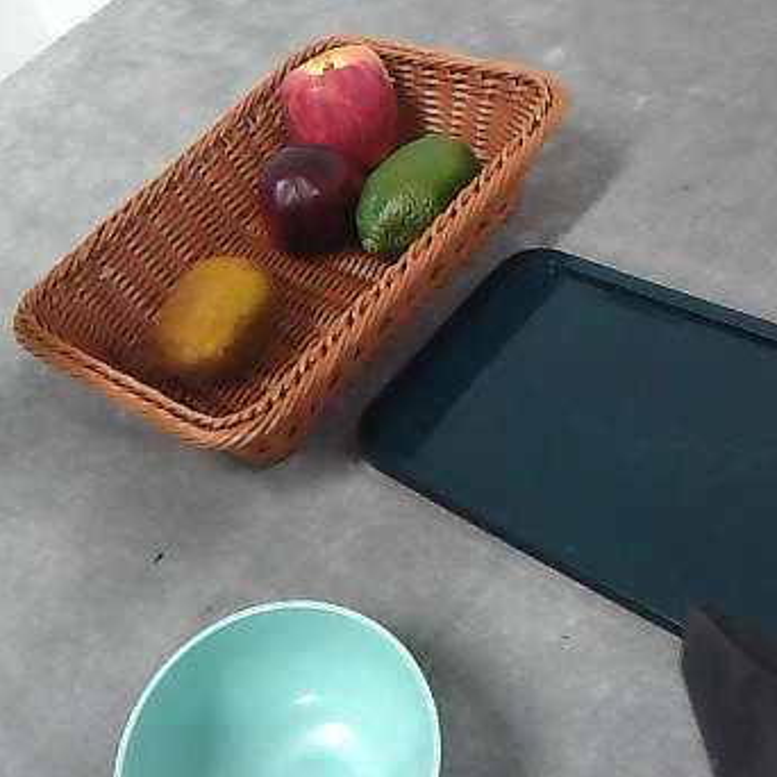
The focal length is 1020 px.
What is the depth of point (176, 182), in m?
0.604
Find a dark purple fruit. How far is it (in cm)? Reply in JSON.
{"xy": [305, 196], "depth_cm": 56.3}
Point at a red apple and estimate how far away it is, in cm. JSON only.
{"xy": [339, 98], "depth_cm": 59.3}
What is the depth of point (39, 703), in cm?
46.9
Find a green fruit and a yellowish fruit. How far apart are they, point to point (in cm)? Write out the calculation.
Green fruit: pixel (412, 189), depth ~ 54.4 cm
Yellowish fruit: pixel (212, 312), depth ~ 53.1 cm
Difference in the image plane ~ 12.4 cm
Depth difference = 54.4 - 53.1 = 1.3 cm
Distance = sqrt(difference in the image plane**2 + depth difference**2) = sqrt(12.4**2 + 1.3**2) = 12.5 cm
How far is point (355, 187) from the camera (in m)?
0.570
